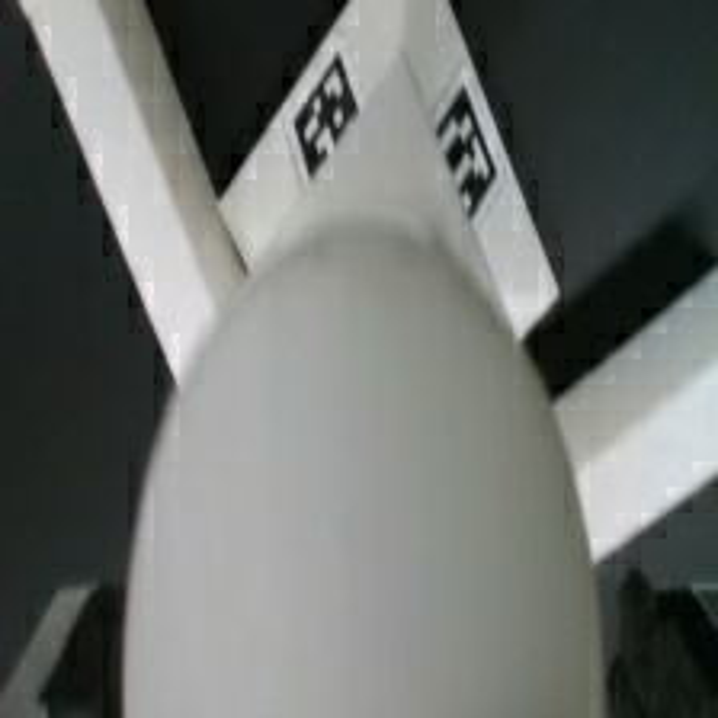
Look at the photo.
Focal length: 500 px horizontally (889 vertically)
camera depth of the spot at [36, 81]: 18.3 cm.
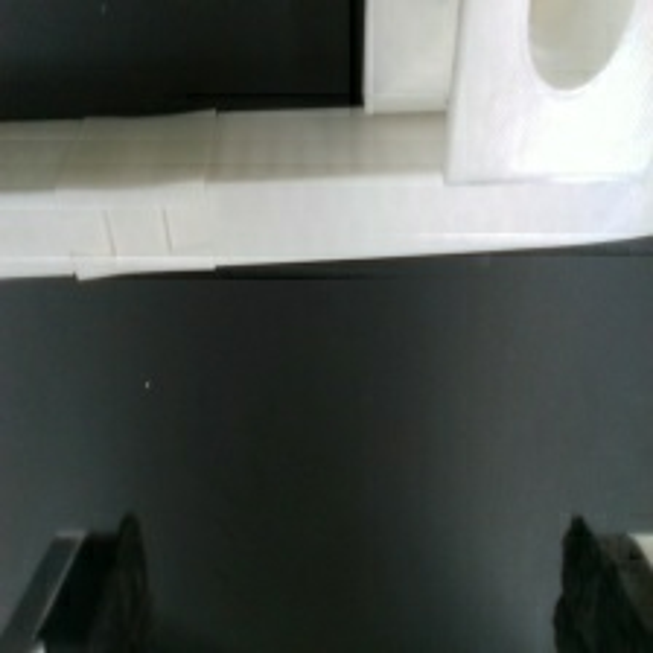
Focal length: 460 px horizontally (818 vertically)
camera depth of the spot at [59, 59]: 17.3 cm.
